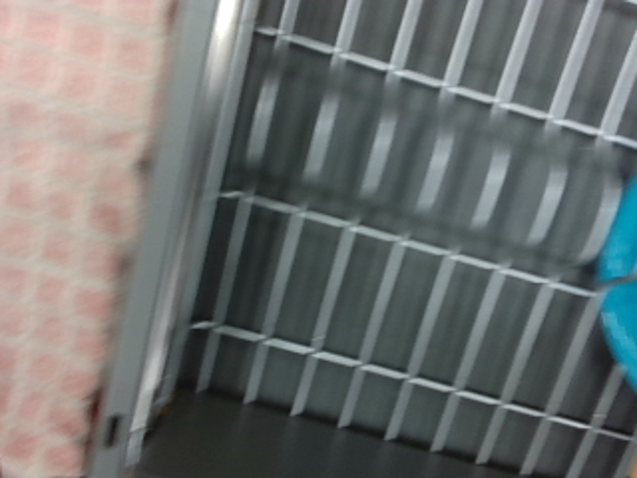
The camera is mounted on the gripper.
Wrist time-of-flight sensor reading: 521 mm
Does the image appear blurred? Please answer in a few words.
Yes, it appears blurred.
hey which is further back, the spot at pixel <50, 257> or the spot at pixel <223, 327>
The spot at pixel <223, 327>
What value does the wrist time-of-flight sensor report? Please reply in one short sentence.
The wrist time-of-flight sensor reports 521 mm.
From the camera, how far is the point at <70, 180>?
0.295m
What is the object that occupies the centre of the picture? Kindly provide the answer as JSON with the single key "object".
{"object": "wire rack"}
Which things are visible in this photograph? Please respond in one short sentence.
The photograph shows a metal wire rack, a grey frame, a pink and white patterned surface, and part of a bright blue object.
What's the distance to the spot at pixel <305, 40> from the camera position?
0.340m
